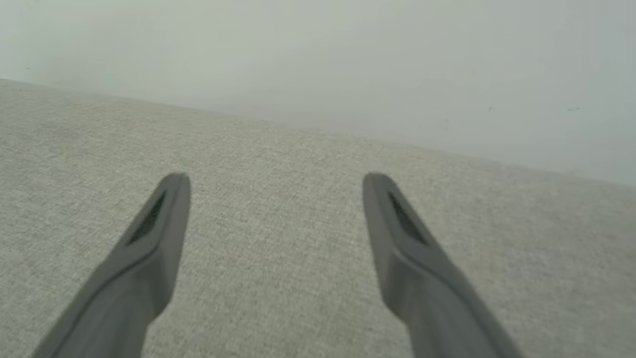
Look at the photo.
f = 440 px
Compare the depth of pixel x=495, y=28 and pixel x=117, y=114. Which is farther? It would be pixel x=495, y=28.
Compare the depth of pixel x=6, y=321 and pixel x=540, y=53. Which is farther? It would be pixel x=540, y=53.
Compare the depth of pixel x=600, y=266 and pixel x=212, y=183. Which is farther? It would be pixel x=212, y=183.
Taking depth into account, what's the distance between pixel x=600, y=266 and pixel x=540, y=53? Looks like 11.4 inches.
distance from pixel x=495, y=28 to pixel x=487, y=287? Around 12.7 inches, point to point.
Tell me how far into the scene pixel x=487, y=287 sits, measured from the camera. It's about 6.9 inches away.
